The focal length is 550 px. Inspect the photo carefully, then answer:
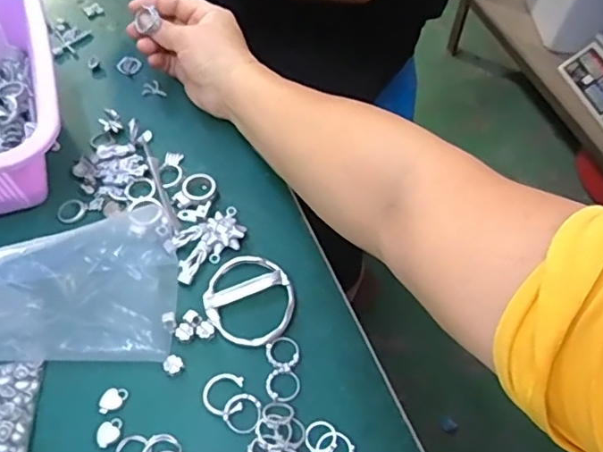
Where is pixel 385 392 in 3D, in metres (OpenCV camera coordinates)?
(0.053, 0.105, 0.340)

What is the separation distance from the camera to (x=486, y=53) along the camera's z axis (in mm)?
1564

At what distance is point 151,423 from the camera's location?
0.32m

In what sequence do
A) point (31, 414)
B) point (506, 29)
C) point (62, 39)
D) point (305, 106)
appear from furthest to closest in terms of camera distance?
point (506, 29) → point (62, 39) → point (305, 106) → point (31, 414)

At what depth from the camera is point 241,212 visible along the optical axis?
0.42 m

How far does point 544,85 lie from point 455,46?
37.6cm

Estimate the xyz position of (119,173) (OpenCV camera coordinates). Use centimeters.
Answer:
(-14.2, -4.1, 42.9)

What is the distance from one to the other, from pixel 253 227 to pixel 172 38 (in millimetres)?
172

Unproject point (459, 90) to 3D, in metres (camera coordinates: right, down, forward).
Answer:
(0.430, -0.368, 1.494)

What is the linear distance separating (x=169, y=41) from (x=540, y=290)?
363 mm

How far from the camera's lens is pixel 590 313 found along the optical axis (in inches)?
7.71

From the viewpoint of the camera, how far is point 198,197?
1.363 ft

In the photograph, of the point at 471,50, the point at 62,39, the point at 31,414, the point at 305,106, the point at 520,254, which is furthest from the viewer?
the point at 471,50

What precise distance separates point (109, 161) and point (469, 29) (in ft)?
4.41

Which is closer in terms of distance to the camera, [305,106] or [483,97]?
[305,106]

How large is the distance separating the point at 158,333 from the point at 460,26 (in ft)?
4.72

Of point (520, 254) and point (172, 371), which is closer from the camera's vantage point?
point (520, 254)

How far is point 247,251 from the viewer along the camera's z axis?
0.40 meters

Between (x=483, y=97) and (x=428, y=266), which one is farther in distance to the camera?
(x=483, y=97)

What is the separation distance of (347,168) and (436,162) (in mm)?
57

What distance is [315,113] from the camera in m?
0.37

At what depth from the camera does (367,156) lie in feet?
1.06

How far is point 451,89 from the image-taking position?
58.97 inches
